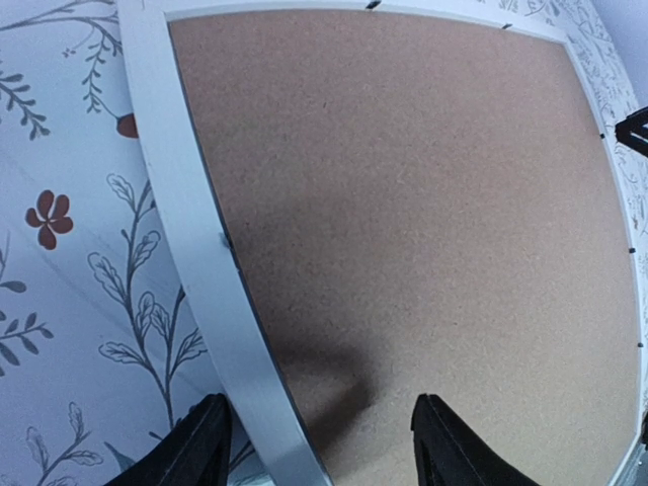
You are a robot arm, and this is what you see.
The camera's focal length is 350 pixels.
Measured from the camera, point [506, 433] is 13.1 cm away.
The distance from point [197, 60] to point [380, 417] is 13.2 cm.
Point [74, 224] lies at a distance from point [238, 223] of about 5.1 cm.
Of the two, point [380, 417] and point [499, 86], the one nearest the camera is point [380, 417].
The distance between the lens and point [197, 60] is 9.4 cm.
The Euclidean distance from point [499, 86] to point [264, 114] measures 13.2 cm.
